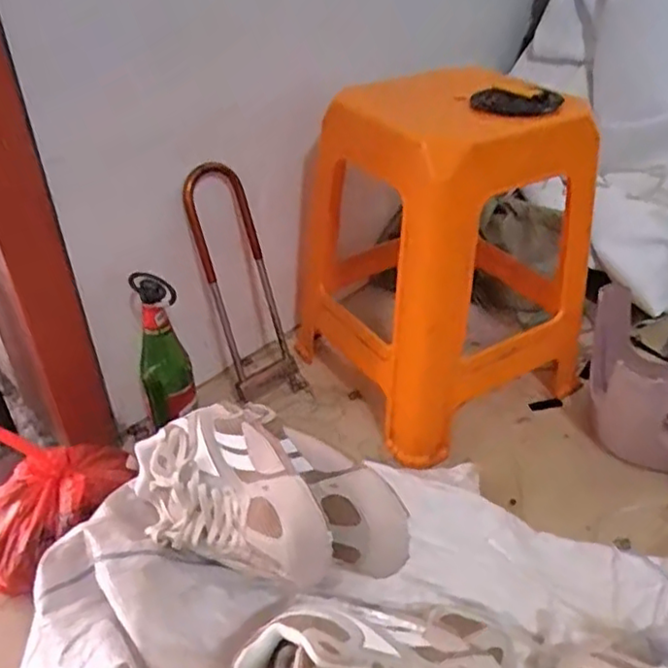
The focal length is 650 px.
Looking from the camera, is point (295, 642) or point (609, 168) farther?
point (609, 168)

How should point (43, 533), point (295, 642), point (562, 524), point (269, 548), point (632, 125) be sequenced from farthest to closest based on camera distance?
point (632, 125) > point (562, 524) > point (43, 533) > point (269, 548) > point (295, 642)

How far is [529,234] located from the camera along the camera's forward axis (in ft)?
3.985

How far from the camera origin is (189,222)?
3.373 ft

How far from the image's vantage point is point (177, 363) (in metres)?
0.882

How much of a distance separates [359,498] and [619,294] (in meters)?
0.628

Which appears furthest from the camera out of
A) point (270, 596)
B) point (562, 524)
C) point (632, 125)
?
point (632, 125)

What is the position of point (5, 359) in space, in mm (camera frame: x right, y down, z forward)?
(-495, 39, 980)

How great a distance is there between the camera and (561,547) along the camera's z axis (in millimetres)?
799

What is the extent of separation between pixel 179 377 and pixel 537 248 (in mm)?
710

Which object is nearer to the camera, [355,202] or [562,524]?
[562,524]

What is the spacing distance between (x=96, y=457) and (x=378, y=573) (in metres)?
0.424

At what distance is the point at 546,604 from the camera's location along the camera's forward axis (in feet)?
2.403

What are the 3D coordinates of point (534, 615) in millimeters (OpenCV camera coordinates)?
(221, 309, 717)

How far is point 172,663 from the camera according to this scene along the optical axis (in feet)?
1.962

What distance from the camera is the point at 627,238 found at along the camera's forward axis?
4.097ft

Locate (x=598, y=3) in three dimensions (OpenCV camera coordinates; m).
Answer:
(0.534, -0.667, 1.314)

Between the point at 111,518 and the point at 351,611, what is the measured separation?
0.286 meters

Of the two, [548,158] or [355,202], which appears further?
[355,202]

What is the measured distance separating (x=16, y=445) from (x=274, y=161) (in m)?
0.556

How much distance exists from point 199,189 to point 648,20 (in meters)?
0.900

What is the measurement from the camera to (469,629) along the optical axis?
62.9 cm

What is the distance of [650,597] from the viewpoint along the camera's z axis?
0.756 m
